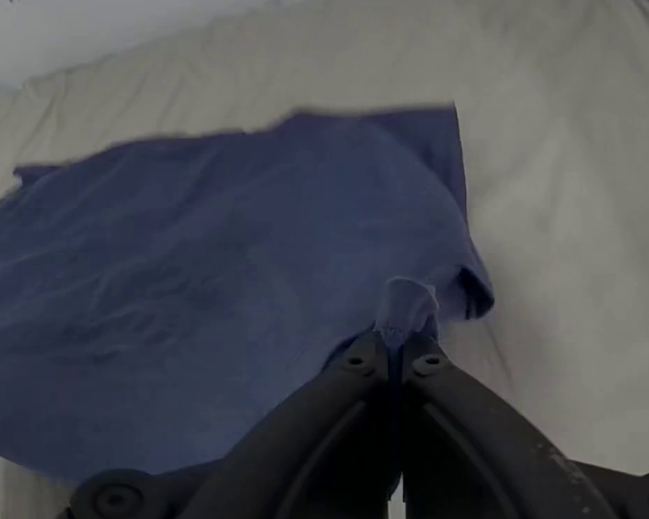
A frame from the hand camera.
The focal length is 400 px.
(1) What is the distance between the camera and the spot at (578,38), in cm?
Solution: 38.5 cm
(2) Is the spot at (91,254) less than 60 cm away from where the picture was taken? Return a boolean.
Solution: true
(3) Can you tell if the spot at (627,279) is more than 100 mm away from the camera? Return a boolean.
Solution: true
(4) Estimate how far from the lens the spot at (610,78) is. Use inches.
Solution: 12.8 in
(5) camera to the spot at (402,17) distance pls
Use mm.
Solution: 552 mm
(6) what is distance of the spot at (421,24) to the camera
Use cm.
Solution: 51.6 cm
